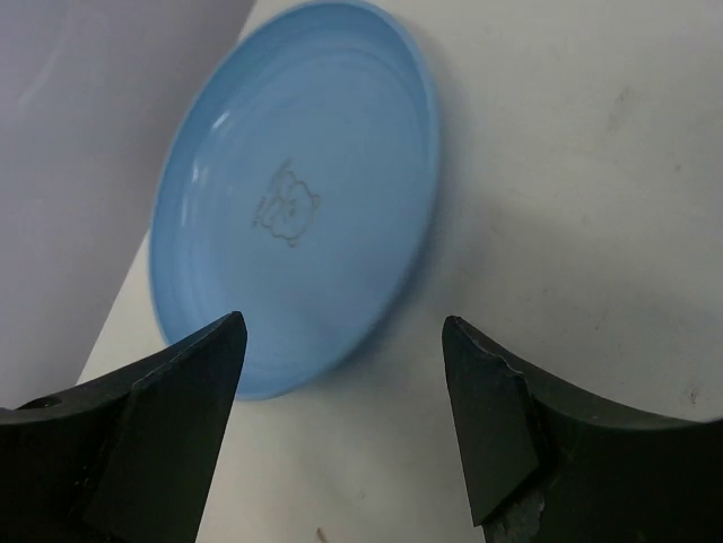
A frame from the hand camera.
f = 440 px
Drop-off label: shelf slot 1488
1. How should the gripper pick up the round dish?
Grip it gently by the rim and keep it level as you lift.
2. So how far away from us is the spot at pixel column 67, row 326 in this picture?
about 14.9 inches
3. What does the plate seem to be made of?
Probably plastic
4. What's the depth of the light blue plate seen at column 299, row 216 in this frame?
about 9.1 inches
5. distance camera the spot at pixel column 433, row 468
about 6.5 inches
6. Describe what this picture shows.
A light blue plate with a small line drawing in its middle lies on a marked, whitish surface, with two dark gripper fingers in the foreground.
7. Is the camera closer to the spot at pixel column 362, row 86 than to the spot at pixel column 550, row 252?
no
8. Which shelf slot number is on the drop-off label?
Slot 1488
